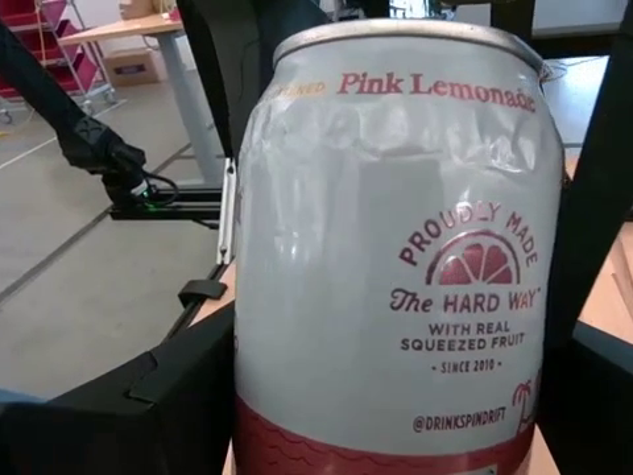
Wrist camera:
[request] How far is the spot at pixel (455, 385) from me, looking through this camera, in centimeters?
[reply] ~6.3 cm
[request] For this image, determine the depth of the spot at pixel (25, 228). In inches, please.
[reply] ~104.0 in
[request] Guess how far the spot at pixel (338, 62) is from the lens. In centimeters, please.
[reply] ~6.9 cm
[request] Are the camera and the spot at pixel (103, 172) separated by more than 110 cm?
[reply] no
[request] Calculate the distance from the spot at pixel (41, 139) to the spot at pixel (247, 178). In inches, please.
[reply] ~186.6 in
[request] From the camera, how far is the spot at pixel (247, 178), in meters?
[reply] ~0.078 m
